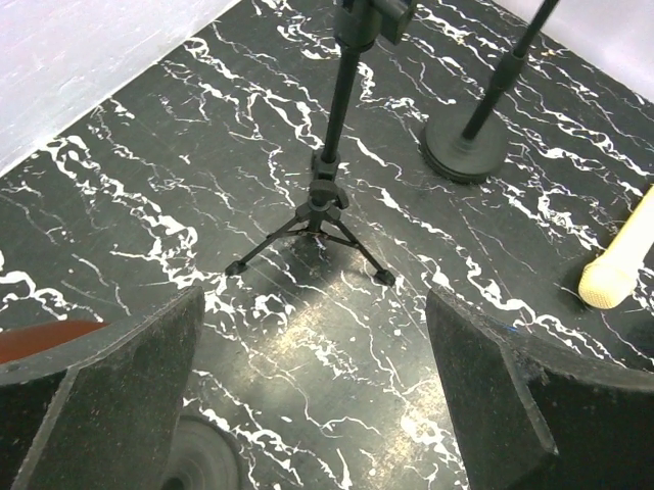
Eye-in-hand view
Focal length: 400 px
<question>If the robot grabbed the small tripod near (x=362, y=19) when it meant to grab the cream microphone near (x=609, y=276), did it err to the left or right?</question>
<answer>left</answer>
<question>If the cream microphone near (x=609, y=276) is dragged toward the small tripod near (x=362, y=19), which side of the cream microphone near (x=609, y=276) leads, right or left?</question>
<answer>left</answer>
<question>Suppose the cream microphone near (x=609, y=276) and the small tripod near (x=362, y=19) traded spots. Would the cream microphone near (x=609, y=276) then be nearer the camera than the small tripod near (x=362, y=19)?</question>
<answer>yes</answer>
